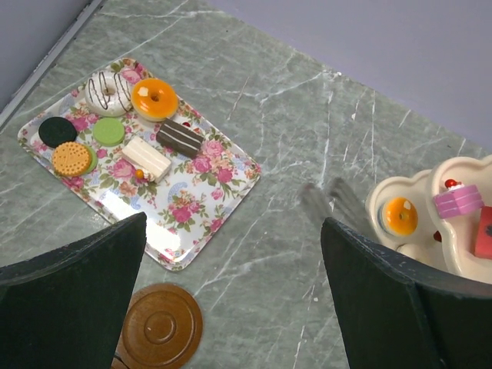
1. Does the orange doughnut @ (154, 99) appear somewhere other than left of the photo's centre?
no
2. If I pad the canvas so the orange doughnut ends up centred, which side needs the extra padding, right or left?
left
